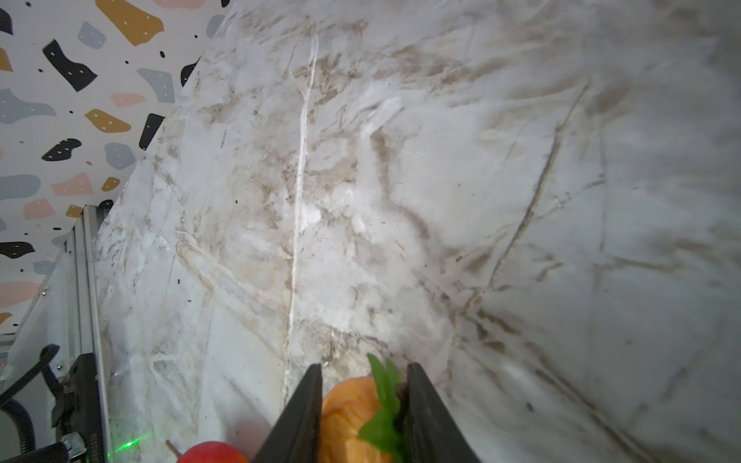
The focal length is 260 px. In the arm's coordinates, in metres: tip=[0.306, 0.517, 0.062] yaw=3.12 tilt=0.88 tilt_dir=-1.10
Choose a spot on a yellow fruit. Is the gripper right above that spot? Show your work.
Yellow fruit: at (351, 404)
Where the gripper would land: (362, 376)
Offset right in the picture ≈ -0.001 m
Offset up in the picture ≈ -0.007 m
Picture right, in the arm's axes = (cos(yaw), sin(yaw)) = (cos(3.12), sin(3.12)) = (-1.000, 0.022)
Picture up, in the arm's axes = (-sin(yaw), cos(yaw)) = (-0.022, -1.000)
Move = offset right × picture right + offset up × picture up = -0.001 × (-1.000, 0.022) + (-0.007) × (-0.022, -1.000) = (0.001, 0.007) m
Goal = tip + move = (0.306, 0.517) + (0.001, 0.007) = (0.307, 0.524) m
Length of the move = √(0.001² + 0.007²) = 0.007 m
Lined up (within 0.02 m)? 0.007 < 0.02, so yes
